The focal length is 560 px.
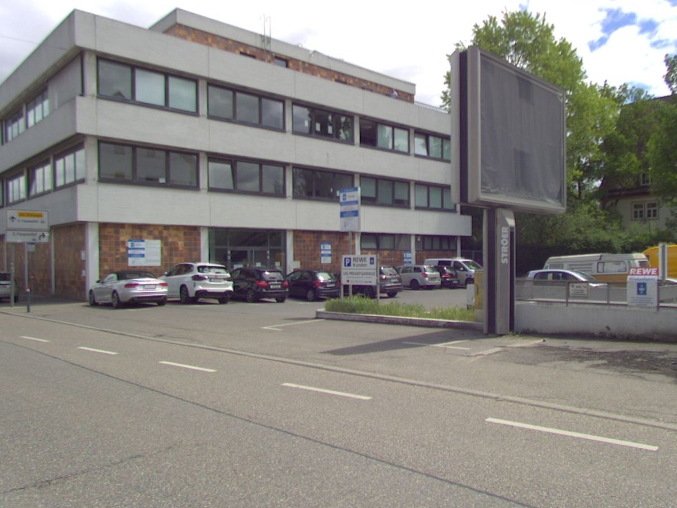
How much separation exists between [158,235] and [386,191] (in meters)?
18.8

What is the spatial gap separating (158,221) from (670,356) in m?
23.3

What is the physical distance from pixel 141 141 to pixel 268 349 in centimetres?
1919

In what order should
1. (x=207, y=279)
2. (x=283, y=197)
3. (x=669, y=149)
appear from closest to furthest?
(x=207, y=279)
(x=283, y=197)
(x=669, y=149)

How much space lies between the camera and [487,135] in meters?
10.6

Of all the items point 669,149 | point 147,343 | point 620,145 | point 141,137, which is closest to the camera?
point 147,343

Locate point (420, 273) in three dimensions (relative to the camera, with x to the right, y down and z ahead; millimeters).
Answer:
(4820, 1125, 32401)

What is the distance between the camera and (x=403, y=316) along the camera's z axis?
14.0 metres

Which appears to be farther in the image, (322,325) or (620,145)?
(620,145)

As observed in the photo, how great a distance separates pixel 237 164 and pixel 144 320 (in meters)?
16.5

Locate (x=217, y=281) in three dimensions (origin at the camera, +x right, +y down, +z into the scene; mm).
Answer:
(-4749, 1058, 22768)

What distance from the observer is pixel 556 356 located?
8.44 m

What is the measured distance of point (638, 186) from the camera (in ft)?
183

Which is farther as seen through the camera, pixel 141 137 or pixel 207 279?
pixel 141 137

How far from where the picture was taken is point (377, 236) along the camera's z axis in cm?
3708

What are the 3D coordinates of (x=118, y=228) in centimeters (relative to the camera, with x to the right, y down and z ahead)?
(-990, -115, 2629)

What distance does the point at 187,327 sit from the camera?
47.4 ft

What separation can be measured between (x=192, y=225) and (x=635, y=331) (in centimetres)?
2212

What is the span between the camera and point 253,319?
625 inches

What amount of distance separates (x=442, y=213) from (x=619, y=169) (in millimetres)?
19954

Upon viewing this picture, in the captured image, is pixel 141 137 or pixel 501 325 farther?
pixel 141 137

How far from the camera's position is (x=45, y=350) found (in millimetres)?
11010

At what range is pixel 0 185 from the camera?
37945mm
